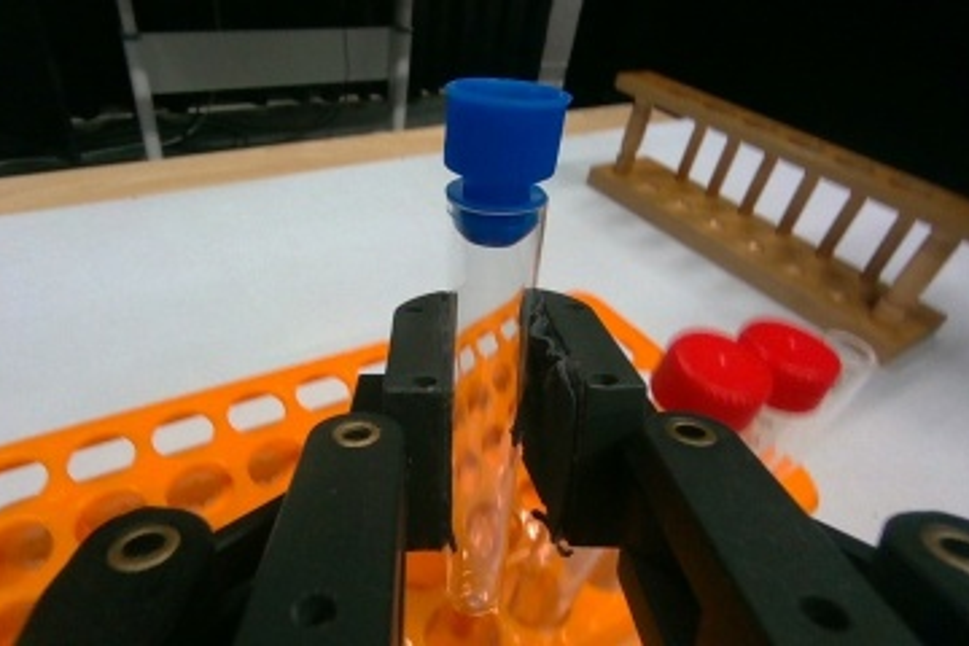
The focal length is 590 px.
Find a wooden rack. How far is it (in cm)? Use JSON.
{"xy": [838, 294], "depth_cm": 35.1}
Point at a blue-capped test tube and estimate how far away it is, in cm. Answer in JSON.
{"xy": [501, 114], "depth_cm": 6.4}
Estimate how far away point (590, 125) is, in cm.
64.2
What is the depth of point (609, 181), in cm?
45.2
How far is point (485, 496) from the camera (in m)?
0.09
